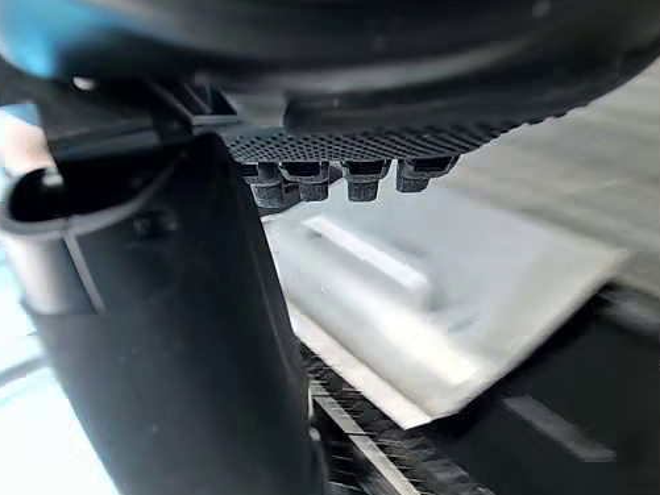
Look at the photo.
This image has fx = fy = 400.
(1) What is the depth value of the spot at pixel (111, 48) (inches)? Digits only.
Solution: 1.9
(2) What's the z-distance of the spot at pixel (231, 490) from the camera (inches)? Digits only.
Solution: 2.6
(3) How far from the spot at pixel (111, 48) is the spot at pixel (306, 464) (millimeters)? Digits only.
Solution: 75
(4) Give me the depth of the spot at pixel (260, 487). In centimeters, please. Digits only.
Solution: 6.7
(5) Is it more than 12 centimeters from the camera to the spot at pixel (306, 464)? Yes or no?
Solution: No.
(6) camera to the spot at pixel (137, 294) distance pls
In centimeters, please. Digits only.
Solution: 5.1
